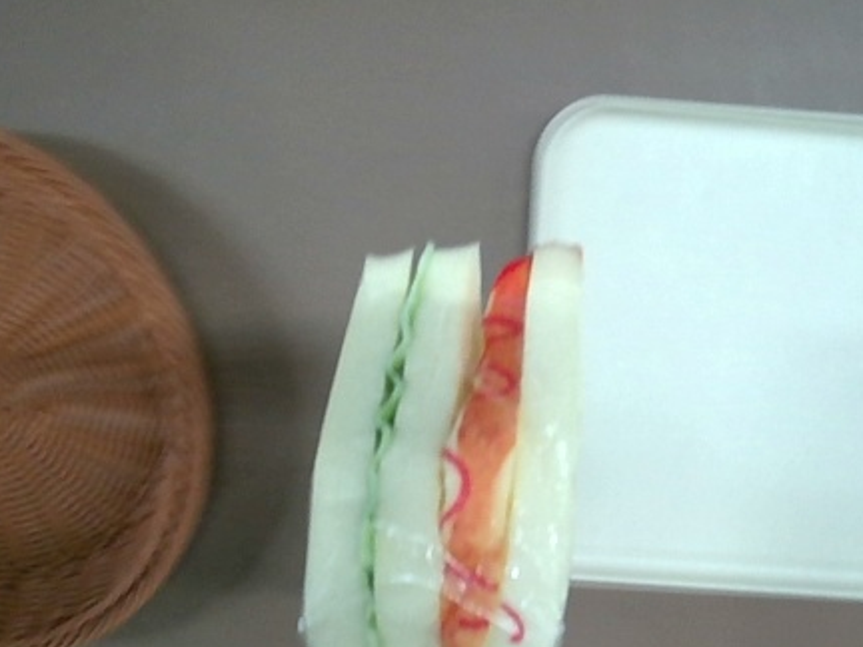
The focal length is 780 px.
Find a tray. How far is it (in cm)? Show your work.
Location: (842, 336)
Edge pixels: (830, 596), (862, 118)
Apparent span = √((862 − 830)² + (596 − 118)²) = 479 px
Real span ≈ 26.7 cm
Distance from the camera = focal length × real span ÷ apparent span = 780 × 26.7 ÷ 479 = 43.5 cm
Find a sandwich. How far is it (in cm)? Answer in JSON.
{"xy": [446, 498], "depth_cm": 12.0}
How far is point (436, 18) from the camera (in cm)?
38.8
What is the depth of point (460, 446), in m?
0.124
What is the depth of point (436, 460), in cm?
12.2
